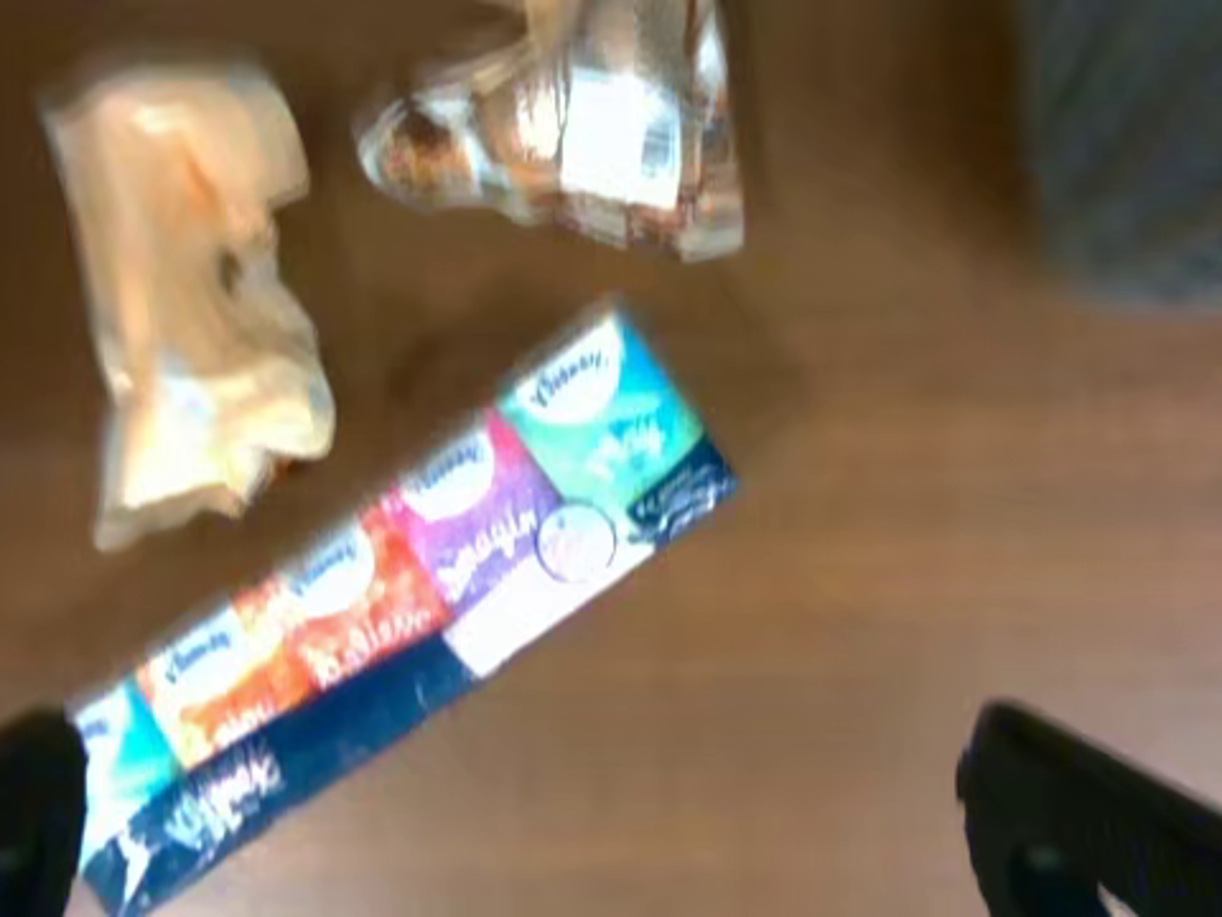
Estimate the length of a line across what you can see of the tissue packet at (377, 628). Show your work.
Real span ~ 7.0 cm
Edge pixels: (316, 546), (437, 707)
Span in the image = sqrt((437 - 316)**2 + (707 - 546)**2) = 201 px
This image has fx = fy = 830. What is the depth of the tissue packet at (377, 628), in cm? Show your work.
Depth = focal length * real span / span in the image = 830 * 7.0 / 201 = 28.9 cm
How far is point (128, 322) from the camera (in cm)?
34.2
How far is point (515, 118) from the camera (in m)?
0.313
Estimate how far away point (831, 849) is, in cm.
30.3
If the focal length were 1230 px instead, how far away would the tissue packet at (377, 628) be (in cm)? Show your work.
Depth = focal length * real span / span in the image = 1230 * 7.0 / 201 = 42.8 cm
